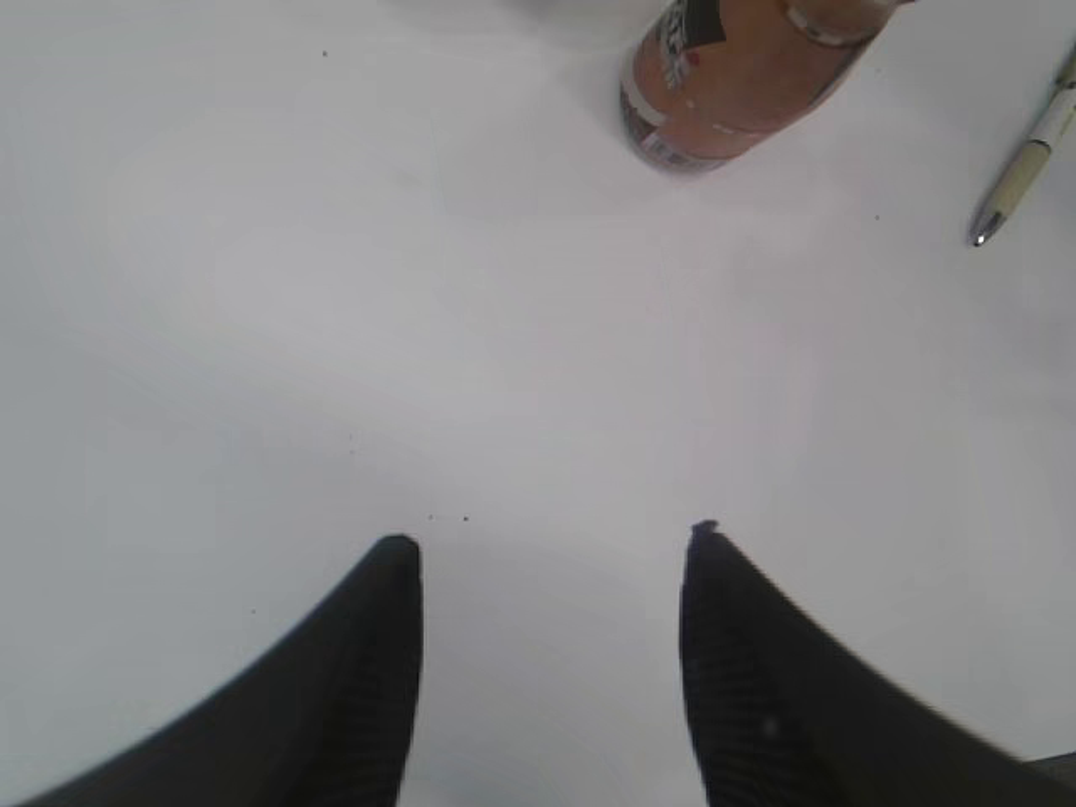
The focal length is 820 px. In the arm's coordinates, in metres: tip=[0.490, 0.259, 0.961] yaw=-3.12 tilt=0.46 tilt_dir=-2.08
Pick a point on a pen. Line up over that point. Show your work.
Pen: at (1048, 133)
Going straight down, the gripper lands at: (423, 473)
Gap right in the image ≈ 0.270 m
Gap up in the image ≈ 0.145 m
Image right, in the arm's axes = (cos(yaw), sin(yaw)) = (cos(-3.12), sin(-3.12)) = (-1.000, -0.022)
Image up, in the arm's axes = (-sin(yaw), cos(yaw)) = (0.022, -1.000)
Move = gap right × image right + gap up × image up = 0.270 × (-1.000, -0.022) + 0.145 × (0.022, -1.000) = (-0.267, -0.151) m
Goal = tip + move = (0.490, 0.259) + (-0.267, -0.151) = (0.223, 0.108) m
Distance to move = √((-0.267)² + (-0.151)²) = 0.307 m
Already lined up (within 0.02 m)? 0.307 ≥ 0.02, so no
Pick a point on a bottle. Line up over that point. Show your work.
Bottle: at (723, 74)
Going straight down, the gripper lands at: (423, 473)
Gap right in the image ≈ 0.081 m
Gap up in the image ≈ 0.125 m
Image right, in the arm's axes = (cos(yaw), sin(yaw)) = (cos(-3.12), sin(-3.12)) = (-1.000, -0.022)
Image up, in the arm's axes = (-sin(yaw), cos(yaw)) = (0.022, -1.000)
Move = gap right × image right + gap up × image up = 0.081 × (-1.000, -0.022) + 0.125 × (0.022, -1.000) = (-0.078, -0.127) m
Goal = tip + move = (0.490, 0.259) + (-0.078, -0.127) = (0.412, 0.132) m
Distance to move = √((-0.078)² + (-0.127)²) = 0.149 m
Already lined up (within 0.02 m)? 0.149 ≥ 0.02, so no
